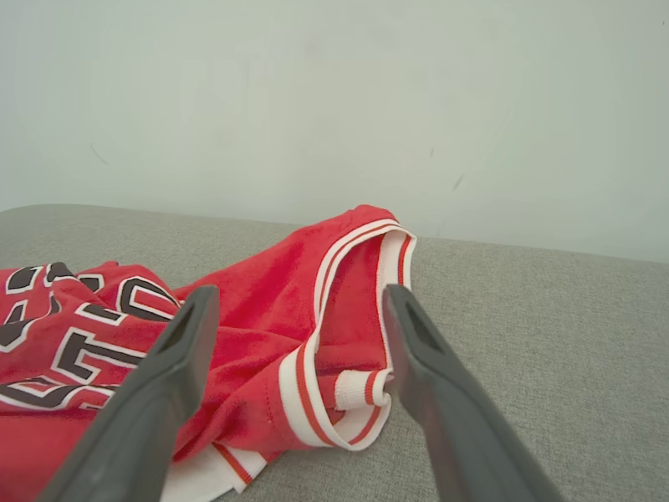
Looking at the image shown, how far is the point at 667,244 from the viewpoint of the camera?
43.5 centimetres

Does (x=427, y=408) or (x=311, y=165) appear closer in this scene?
(x=427, y=408)

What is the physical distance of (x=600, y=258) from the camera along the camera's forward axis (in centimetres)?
33.3

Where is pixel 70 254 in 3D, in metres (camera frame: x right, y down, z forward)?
(-0.240, 0.003, 0.359)

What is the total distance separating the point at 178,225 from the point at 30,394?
269 mm

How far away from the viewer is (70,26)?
0.531 metres

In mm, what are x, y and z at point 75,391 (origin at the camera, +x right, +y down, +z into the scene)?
(-108, 59, 164)

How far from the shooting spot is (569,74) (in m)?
0.392

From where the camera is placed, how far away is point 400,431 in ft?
0.631

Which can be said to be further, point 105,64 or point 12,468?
point 105,64

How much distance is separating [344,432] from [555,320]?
15.3 centimetres

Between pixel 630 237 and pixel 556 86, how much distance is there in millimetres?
180

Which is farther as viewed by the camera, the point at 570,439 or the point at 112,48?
the point at 112,48

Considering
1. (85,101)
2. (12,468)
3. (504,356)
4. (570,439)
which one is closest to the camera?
(12,468)

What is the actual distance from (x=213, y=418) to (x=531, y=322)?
0.192 m

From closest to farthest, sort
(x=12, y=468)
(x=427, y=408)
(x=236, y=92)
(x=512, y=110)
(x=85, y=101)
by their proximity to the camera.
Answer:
1. (x=427, y=408)
2. (x=12, y=468)
3. (x=512, y=110)
4. (x=236, y=92)
5. (x=85, y=101)

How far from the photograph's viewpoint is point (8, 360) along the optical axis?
0.168m

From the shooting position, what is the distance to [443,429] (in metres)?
0.073

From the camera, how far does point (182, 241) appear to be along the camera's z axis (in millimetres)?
375

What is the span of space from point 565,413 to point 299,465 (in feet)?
0.418

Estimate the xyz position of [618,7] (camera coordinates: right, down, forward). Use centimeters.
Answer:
(24.4, -21.0, 35.5)

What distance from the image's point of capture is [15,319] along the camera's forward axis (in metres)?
0.190

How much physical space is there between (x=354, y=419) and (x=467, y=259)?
181 mm
